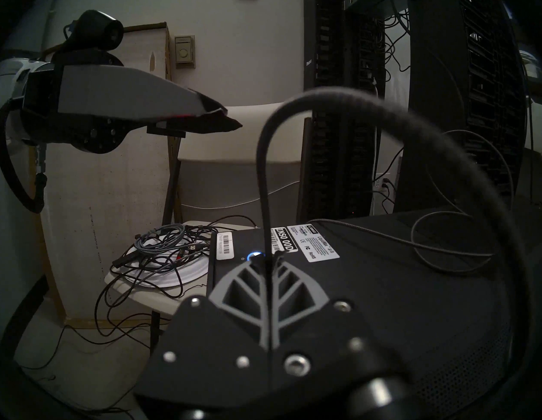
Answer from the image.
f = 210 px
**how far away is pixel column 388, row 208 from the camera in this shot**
1.277 meters.

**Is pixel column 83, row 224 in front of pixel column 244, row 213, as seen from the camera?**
Yes.

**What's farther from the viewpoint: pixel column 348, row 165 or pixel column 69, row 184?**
Pixel column 348, row 165.

